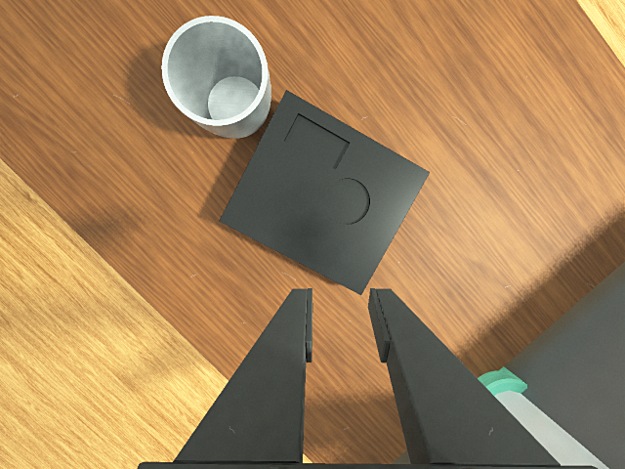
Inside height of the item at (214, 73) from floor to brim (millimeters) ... 75
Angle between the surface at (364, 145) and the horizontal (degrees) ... 0
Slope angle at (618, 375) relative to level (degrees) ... 90
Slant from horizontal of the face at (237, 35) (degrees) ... 89
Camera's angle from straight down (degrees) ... 5
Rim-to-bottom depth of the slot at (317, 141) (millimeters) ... 4
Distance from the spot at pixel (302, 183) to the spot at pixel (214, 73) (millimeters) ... 162
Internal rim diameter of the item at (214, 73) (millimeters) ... 85
